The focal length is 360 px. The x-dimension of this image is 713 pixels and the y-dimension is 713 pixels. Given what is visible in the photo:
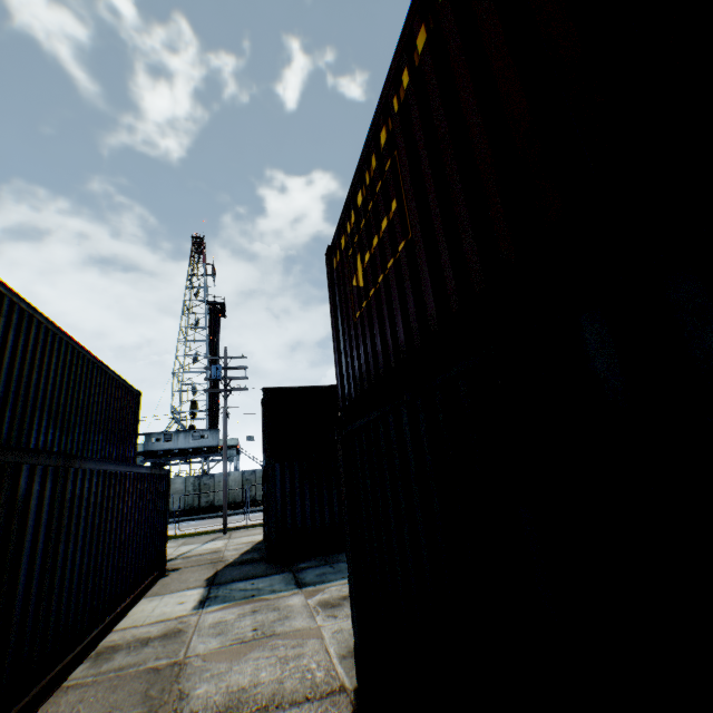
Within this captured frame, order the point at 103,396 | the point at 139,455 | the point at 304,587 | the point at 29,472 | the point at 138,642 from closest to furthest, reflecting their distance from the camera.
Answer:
the point at 29,472
the point at 138,642
the point at 304,587
the point at 103,396
the point at 139,455

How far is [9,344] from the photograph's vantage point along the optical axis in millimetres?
6203

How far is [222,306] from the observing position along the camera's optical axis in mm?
48188

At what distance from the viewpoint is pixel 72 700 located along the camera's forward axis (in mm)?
4445

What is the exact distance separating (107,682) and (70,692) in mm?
402

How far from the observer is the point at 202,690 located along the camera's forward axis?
436 centimetres

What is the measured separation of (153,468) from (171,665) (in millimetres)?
5616

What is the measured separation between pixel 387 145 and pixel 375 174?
0.36 meters

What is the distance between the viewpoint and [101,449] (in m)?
10.0

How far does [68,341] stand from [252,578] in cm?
726

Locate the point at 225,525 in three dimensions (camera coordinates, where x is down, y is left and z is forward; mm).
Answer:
(8441, 6546, 17828)

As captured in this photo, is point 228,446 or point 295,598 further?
point 228,446

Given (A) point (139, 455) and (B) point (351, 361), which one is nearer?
(B) point (351, 361)

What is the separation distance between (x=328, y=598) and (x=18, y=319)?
784 centimetres

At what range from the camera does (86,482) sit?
5.77m

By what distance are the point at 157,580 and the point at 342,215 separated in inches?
427

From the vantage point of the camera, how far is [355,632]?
13.8 feet

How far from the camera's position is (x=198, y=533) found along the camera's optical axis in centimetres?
1900

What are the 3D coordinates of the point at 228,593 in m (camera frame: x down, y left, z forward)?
(5.38, 2.90, 8.10)

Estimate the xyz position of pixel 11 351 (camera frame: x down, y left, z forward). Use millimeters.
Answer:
(-88, 6083, 6289)

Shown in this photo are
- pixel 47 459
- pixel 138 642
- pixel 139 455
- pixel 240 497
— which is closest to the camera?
pixel 47 459

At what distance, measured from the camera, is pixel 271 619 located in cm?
630

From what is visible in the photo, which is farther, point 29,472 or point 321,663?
point 321,663
